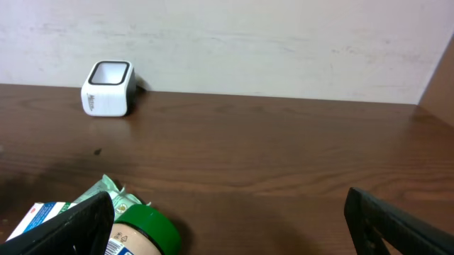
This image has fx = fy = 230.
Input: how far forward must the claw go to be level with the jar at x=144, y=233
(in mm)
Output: 68 mm
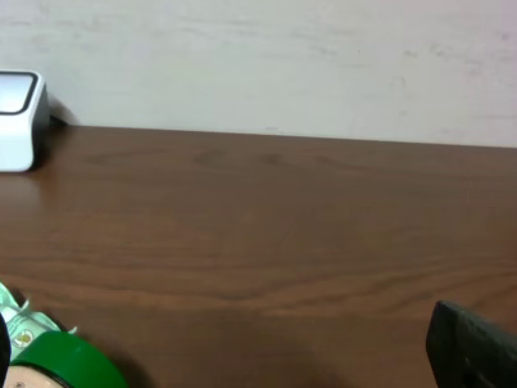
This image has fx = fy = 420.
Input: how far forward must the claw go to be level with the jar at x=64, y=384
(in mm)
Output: 67 mm
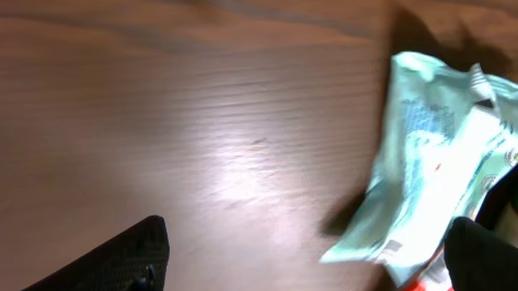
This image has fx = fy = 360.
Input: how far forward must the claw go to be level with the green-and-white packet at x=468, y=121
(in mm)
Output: 64 mm
